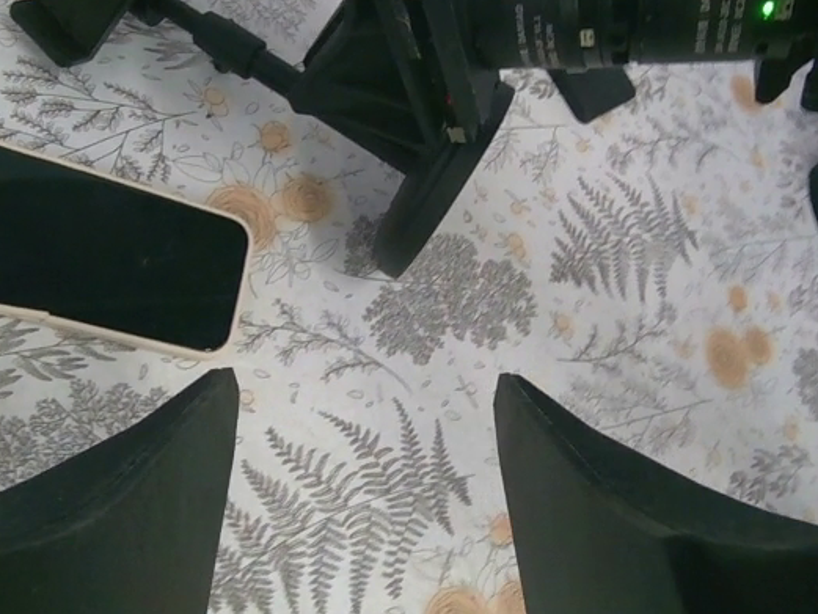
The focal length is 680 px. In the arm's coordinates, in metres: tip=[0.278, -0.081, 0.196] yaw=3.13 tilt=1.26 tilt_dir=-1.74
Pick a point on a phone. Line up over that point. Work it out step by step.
Phone: pixel (35, 239)
Where the gripper would land: (197, 468)
Error right in the picture ≈ -0.082 m
Error up in the picture ≈ 0.093 m
Picture right, in the arm's axes = (cos(yaw), sin(yaw)) = (cos(3.13), sin(3.13)) = (-1.000, 0.012)
Picture up, in the arm's axes = (-sin(yaw), cos(yaw)) = (-0.012, -1.000)
Move = error right · picture right + error up · picture up = -0.082 · (-1.000, 0.012) + 0.093 · (-0.012, -1.000) = (0.081, -0.094) m
New position = tip + move = (0.278, -0.081) + (0.081, -0.094) = (0.359, -0.175) m
Distance to move = √(0.081² + (-0.094)²) = 0.124 m
Already lined up (within 0.02 m)? 0.124 ≥ 0.02, so no
